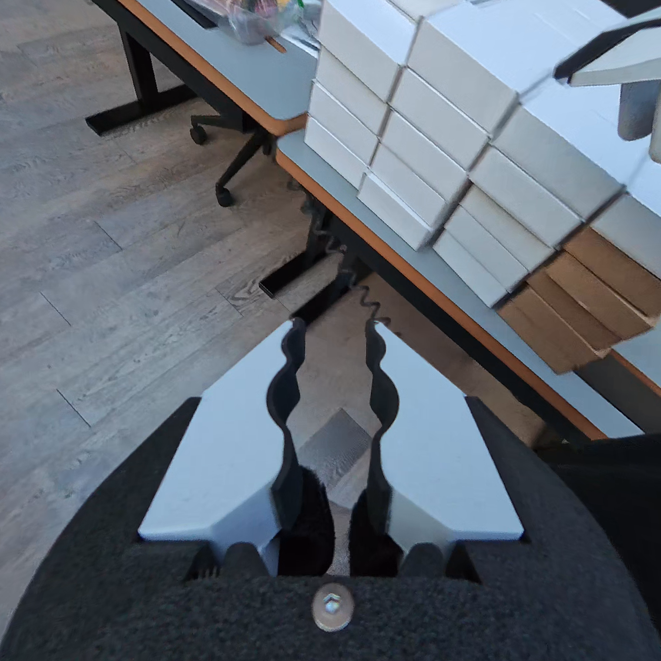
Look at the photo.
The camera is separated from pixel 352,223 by 27.1 in.
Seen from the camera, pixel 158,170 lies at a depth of 62.5 in.
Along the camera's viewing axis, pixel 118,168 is 60.8 in out.
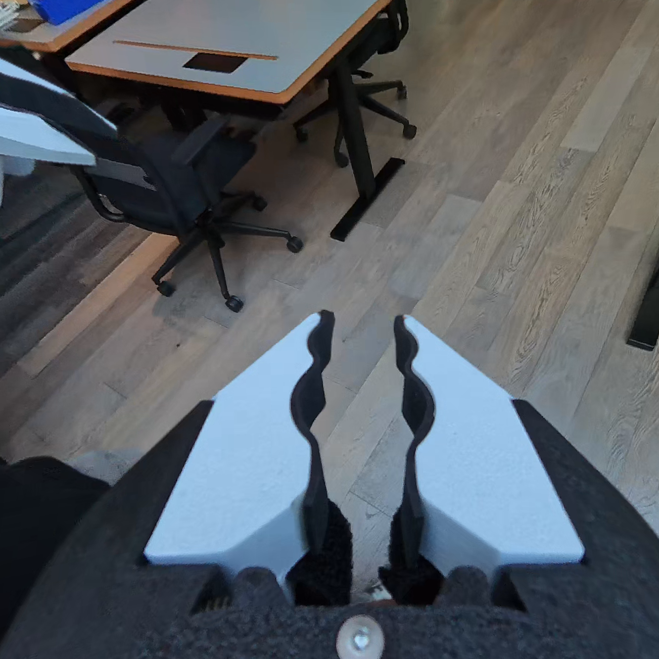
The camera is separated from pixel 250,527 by 2.6 in.
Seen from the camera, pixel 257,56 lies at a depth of 57.3 in.
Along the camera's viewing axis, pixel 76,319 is 81.7 in out.
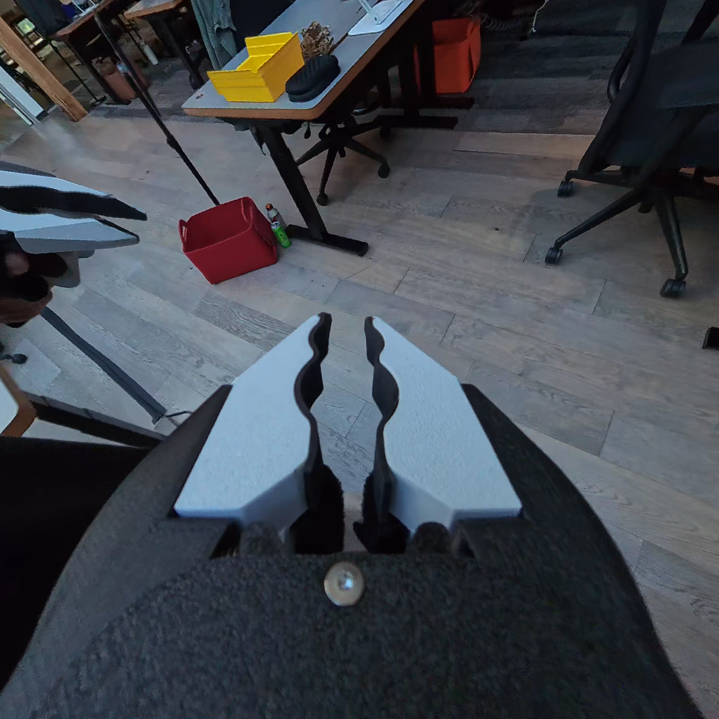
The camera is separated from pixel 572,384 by 45.6 in.
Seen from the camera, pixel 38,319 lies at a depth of 89.4 in.
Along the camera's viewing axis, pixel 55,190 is 9.0 in out.
